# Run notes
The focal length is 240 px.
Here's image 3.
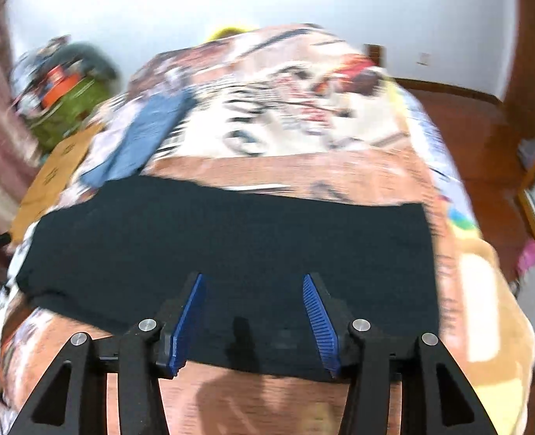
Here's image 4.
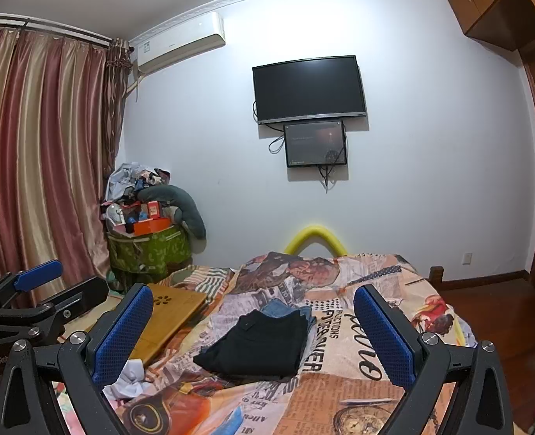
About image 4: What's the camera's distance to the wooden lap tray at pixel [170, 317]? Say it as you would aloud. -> Seven hundred sixty-eight millimetres.
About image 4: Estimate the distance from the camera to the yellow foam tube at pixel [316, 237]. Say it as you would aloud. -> One thousand six hundred forty-six millimetres.
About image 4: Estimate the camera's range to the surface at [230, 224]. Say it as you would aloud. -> One thousand eight hundred twenty-one millimetres.
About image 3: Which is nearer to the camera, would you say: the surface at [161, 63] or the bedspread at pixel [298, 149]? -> The bedspread at pixel [298, 149].
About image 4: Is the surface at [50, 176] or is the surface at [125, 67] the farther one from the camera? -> The surface at [125, 67].
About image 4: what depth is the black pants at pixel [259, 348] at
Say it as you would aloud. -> Five hundred fourteen millimetres.
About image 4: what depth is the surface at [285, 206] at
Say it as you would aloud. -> One thousand six hundred eighty-six millimetres.
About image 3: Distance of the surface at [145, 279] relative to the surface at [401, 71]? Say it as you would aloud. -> One thousand eight hundred fifteen millimetres.
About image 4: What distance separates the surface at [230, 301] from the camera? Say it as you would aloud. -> Eight hundred four millimetres.
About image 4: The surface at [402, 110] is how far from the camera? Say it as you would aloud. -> One thousand three hundred twenty-nine millimetres.
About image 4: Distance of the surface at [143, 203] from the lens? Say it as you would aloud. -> One thousand seven hundred nine millimetres.
